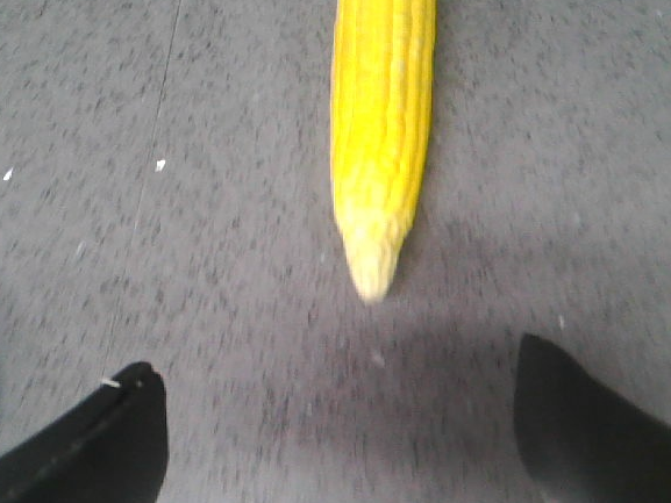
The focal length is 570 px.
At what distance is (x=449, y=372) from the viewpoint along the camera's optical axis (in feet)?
0.87

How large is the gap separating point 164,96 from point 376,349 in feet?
0.57

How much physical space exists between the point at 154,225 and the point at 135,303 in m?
0.04

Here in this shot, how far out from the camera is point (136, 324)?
0.883 ft

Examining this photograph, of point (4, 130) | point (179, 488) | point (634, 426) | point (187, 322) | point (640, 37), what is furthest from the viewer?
point (640, 37)

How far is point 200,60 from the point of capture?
313 millimetres

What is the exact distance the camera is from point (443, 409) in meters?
0.26

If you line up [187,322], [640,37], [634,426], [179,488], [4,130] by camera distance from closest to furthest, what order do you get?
1. [634,426]
2. [179,488]
3. [187,322]
4. [4,130]
5. [640,37]

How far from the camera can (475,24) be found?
0.32 meters

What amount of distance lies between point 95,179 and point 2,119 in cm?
6.3

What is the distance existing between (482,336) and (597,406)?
18.2 centimetres

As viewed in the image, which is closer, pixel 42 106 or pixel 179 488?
pixel 179 488

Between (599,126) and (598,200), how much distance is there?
4.3 cm

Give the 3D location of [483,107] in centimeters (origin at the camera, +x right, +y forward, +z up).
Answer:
(7.9, 30.6, 7.7)

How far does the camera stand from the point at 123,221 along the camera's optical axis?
28.5 centimetres

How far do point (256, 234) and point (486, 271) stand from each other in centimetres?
11.4

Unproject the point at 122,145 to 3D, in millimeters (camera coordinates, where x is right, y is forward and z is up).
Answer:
(-110, 297, 55)

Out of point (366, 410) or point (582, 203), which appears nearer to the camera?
point (366, 410)

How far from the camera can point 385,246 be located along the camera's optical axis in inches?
9.85

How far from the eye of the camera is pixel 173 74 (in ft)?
1.02

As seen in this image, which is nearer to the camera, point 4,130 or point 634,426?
point 634,426

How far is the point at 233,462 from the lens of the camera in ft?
0.82

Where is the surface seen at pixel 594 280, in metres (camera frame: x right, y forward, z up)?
(0.125, 0.278, -0.014)
